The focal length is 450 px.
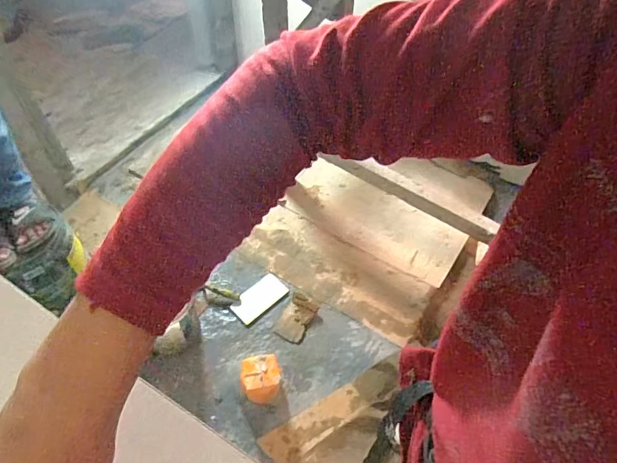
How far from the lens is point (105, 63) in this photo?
218.1 centimetres

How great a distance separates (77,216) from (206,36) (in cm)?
111.7

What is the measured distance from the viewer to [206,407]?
122.8cm

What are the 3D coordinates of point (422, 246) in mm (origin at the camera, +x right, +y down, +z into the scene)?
(425, 56, 1657)

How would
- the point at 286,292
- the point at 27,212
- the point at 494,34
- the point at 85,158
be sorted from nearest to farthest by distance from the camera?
the point at 494,34 < the point at 27,212 < the point at 286,292 < the point at 85,158

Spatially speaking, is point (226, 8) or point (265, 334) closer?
point (265, 334)

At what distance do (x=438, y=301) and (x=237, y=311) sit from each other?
2.168 ft

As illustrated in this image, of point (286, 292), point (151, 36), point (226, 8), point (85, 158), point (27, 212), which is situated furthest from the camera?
point (151, 36)

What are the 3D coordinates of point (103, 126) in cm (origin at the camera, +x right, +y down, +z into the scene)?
(-92.7, -47.5, 201.5)

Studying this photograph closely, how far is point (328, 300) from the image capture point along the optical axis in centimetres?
151.9

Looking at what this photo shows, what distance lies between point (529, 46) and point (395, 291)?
1.388 m

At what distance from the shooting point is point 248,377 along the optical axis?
117.0 centimetres

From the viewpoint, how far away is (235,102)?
27.2cm

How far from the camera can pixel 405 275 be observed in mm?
1596

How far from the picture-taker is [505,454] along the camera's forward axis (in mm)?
280

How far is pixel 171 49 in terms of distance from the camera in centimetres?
244.0

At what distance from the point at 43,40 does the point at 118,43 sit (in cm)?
33.3

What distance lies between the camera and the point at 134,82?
224.5 centimetres

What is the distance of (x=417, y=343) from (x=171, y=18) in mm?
2159

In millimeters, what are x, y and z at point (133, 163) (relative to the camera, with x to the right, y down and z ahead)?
(-761, -293, 1934)

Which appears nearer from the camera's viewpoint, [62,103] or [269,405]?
[269,405]

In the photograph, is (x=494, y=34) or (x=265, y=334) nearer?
(x=494, y=34)

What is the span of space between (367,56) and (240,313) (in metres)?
1.294
